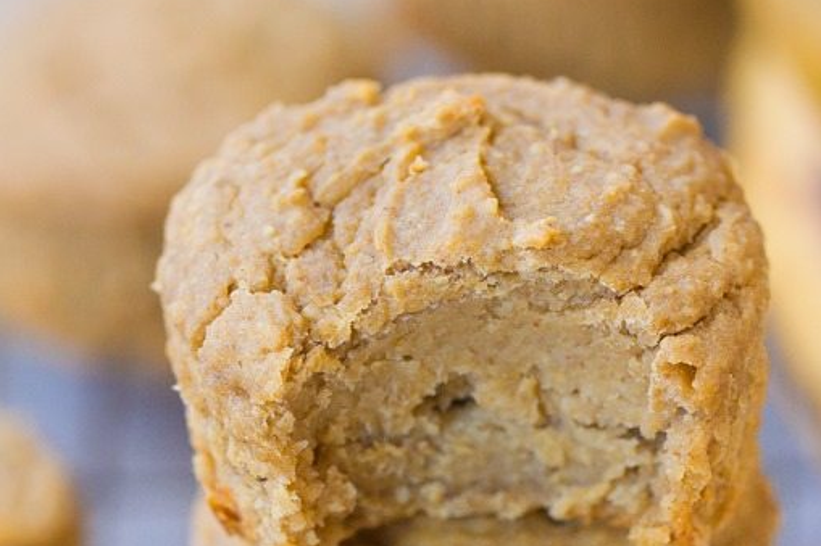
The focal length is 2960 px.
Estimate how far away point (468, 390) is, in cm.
33.7
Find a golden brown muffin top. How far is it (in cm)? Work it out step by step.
Position in the image: (450, 210)
Edge pixels: (170, 229), (736, 190)
Span in pixels = sqrt((736 - 170)^2 + (229 - 190)^2) = 567 px
Real span: about 6.3 cm
Depth = focal length * real span / span in pixels = 2960 * 6.3 / 567 = 32.9 cm
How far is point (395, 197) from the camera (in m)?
0.325
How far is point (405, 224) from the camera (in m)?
0.323
